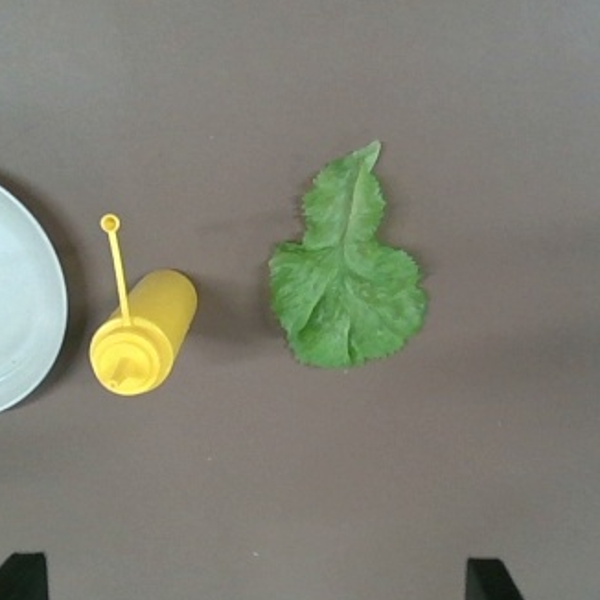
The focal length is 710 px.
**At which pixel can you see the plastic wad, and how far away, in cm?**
The camera can't see the plastic wad from here.

**Find the green lettuce leaf. Give the pixel, then the depth in cm.**
(346, 265), 52.2 centimeters

